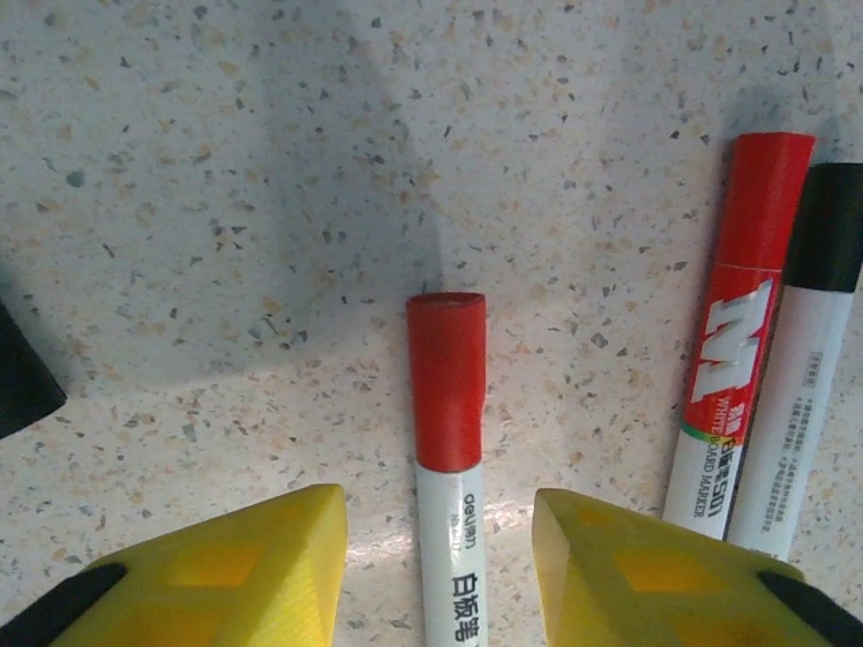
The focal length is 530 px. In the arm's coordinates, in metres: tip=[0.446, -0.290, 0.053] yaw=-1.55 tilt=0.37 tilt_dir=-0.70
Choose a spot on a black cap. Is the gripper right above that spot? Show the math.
Black cap: pixel (825, 250)
Where the gripper would land: (410, 451)
Gap right in the image ≈ 0.104 m
Gap up in the image ≈ 0.044 m
Image right, in the arm's axes = (cos(yaw), sin(yaw)) = (cos(-1.55), sin(-1.55)) = (0.021, -1.000)
Image up, in the arm's axes = (-sin(yaw), cos(yaw)) = (1.000, 0.021)
Move = gap right × image right + gap up × image up = 0.104 × (0.021, -1.000) + 0.044 × (1.000, 0.021) = (0.046, -0.103) m
Goal = tip + move = (0.446, -0.290) + (0.046, -0.103) = (0.492, -0.393) m
Distance to move = √(0.046² + (-0.103)²) = 0.113 m
Lined up (within 0.02 m)? 0.113 ≥ 0.02, so no
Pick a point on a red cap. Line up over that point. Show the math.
Red cap: pixel (445, 320)
Where the gripper would land: (410, 451)
Gap right in the image ≈ 0.007 m
Gap up in the image ≈ 0.031 m
Image right, in the arm's axes = (cos(yaw), sin(yaw)) = (cos(-1.55), sin(-1.55)) = (0.021, -1.000)
Image up, in the arm's axes = (-sin(yaw), cos(yaw)) = (1.000, 0.021)
Move = gap right × image right + gap up × image up = 0.007 × (0.021, -1.000) + 0.031 × (1.000, 0.021) = (0.031, -0.006) m
Goal = tip + move = (0.446, -0.290) + (0.031, -0.006) = (0.477, -0.296) m
Distance to move = √(0.031² + (-0.006)²) = 0.032 m
Lined up before moving (within 0.02 m)? 0.032 ≥ 0.02, so no
